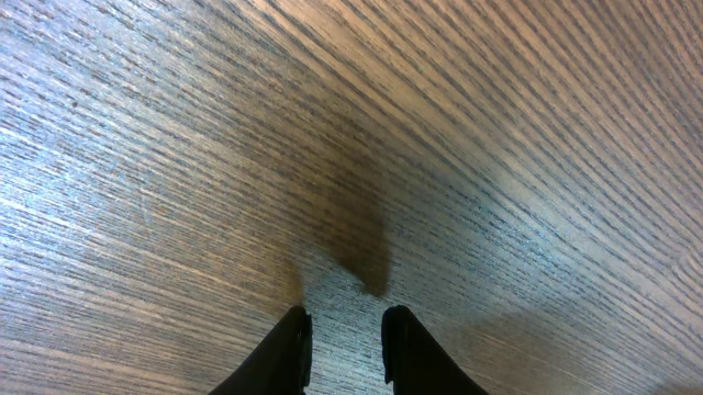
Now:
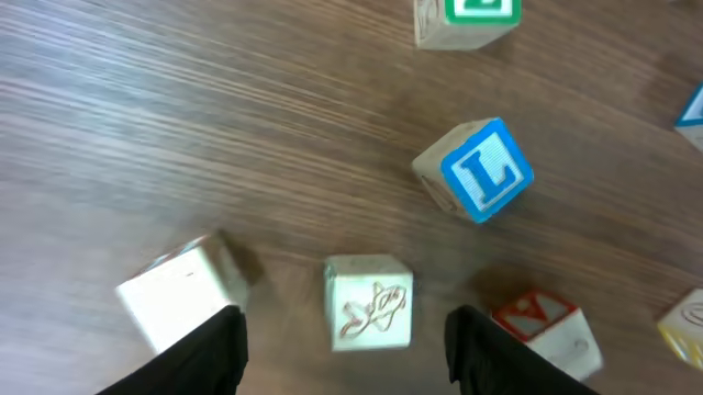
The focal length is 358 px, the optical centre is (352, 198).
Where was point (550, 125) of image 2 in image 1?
out of view
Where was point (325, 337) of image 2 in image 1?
out of view
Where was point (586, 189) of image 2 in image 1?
out of view
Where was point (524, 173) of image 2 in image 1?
out of view
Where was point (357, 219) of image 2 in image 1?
out of view
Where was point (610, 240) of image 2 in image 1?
out of view
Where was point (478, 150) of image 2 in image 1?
out of view
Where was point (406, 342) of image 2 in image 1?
out of view
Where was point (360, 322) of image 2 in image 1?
out of view
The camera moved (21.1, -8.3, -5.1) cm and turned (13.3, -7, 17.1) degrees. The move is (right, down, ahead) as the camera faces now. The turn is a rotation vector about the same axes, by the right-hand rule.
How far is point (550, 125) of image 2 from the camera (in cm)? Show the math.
Same point in image 1: out of view, so can't triangulate
Depth by eye ≈ 17.2 cm
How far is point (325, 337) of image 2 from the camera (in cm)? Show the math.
Same point in image 1: out of view, so can't triangulate
Depth by eye ≈ 16.4 cm
